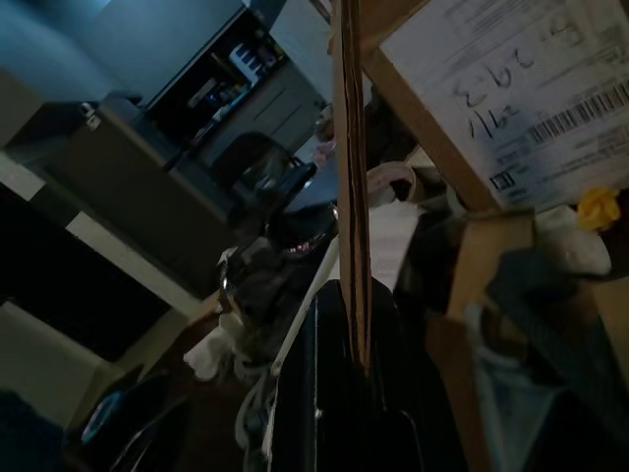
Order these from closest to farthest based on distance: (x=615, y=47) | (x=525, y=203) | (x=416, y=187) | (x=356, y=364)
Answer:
1. (x=356, y=364)
2. (x=615, y=47)
3. (x=525, y=203)
4. (x=416, y=187)

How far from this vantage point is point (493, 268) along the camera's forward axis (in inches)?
9.23

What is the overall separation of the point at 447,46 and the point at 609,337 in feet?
0.555

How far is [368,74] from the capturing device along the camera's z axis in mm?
259

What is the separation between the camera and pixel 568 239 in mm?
245

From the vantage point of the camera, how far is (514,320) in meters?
0.198

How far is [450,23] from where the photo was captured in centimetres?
21.9

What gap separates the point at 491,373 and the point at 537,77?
160mm

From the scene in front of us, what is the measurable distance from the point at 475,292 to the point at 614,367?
0.283ft

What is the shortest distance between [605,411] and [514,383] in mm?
37

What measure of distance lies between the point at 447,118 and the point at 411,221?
0.236ft

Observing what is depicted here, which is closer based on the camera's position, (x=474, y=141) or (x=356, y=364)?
(x=356, y=364)

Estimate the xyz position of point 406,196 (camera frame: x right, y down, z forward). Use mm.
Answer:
(96, -36, 410)

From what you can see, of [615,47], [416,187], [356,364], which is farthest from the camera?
[416,187]

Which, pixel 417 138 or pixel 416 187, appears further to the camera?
pixel 416 187

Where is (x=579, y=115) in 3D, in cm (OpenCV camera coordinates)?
(14.9, -6.5, 22.1)

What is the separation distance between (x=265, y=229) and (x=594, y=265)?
0.316 m

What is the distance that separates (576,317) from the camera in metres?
0.190

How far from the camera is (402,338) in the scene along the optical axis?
7.4 centimetres

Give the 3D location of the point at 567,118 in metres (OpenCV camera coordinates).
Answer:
(0.145, -0.064, 0.224)

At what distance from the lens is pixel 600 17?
0.191m

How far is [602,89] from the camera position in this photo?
0.209 m

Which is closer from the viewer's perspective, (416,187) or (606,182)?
(606,182)
